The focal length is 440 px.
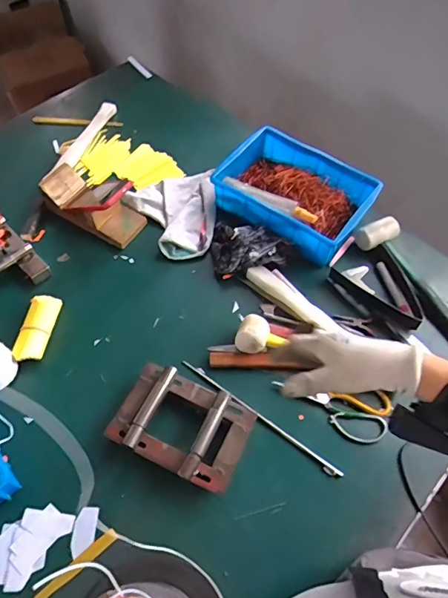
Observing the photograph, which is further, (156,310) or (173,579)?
(156,310)

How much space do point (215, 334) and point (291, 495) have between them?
29.1 cm

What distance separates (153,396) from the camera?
68.1 centimetres

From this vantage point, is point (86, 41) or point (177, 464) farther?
point (86, 41)

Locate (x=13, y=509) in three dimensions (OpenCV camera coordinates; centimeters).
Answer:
(-30.0, 30.0, 62.7)

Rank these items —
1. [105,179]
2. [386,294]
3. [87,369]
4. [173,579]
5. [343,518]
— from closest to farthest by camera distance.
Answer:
1. [173,579]
2. [343,518]
3. [87,369]
4. [386,294]
5. [105,179]

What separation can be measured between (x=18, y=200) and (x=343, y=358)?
921 mm

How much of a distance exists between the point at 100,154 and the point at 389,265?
691 mm

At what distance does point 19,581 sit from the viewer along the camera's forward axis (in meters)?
0.58

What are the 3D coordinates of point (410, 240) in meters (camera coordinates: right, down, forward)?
(0.377, -0.118, 0.888)

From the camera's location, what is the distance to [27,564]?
595 mm

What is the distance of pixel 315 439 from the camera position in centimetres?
69.2

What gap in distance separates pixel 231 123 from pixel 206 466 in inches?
34.62

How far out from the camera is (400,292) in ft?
2.76

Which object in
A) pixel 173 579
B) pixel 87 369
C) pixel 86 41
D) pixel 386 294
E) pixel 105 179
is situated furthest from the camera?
pixel 86 41

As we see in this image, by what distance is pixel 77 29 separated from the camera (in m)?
2.42

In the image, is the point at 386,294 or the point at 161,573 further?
the point at 386,294

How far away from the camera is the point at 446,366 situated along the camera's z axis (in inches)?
16.46

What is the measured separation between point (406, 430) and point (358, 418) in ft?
0.88

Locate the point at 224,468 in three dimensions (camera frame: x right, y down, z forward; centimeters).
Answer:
(0.1, 24.7, 64.1)

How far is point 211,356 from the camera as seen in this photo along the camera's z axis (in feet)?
2.47

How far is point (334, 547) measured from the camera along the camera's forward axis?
664 mm

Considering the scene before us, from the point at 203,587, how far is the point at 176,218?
0.63 metres
